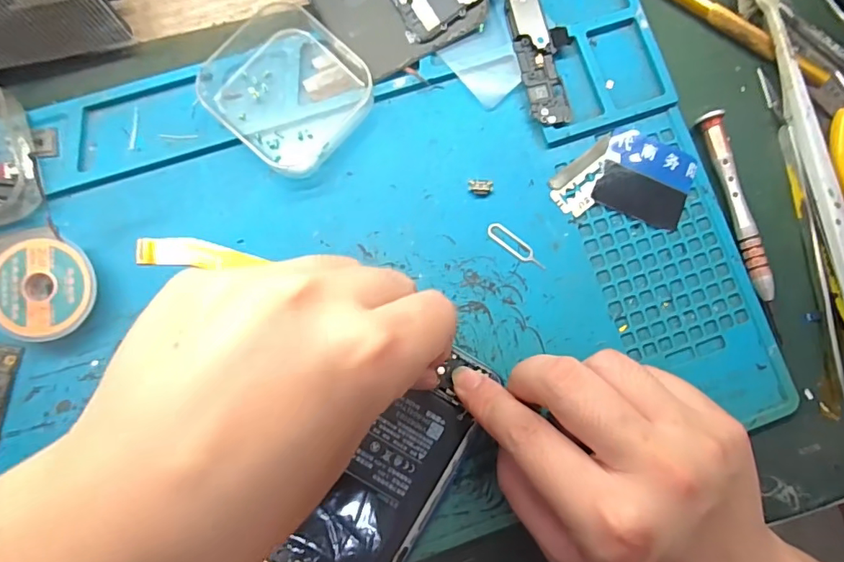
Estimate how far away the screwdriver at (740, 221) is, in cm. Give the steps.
Edge pixels: (709, 111), (776, 334)
True size across the view ~ 11.2 cm
Size in the image = sqrt((776 - 709)**2 + (334 - 111)**2) = 233 px
Focal length ~ 500 px
Depth = focal length * true size / size in the image = 500 * 11.2 / 233 = 24.0 cm
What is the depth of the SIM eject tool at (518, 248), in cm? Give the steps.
Edge pixels: (488, 225), (542, 268)
True size across the view ~ 3.3 cm
Size in the image = sqrt((542 - 488)**2 + (268 - 225)**2) = 69 px
Depth = focal length * true size / size in the image = 500 * 3.3 / 69 = 23.9 cm
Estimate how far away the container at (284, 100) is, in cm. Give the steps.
Edge pixels: (230, 36), (345, 139)
True size across the view ~ 7.2 cm
Size in the image = sqrt((345 - 230)**2 + (139 - 36)**2) = 154 px
Depth = focal length * true size / size in the image = 500 * 7.2 / 154 = 23.4 cm
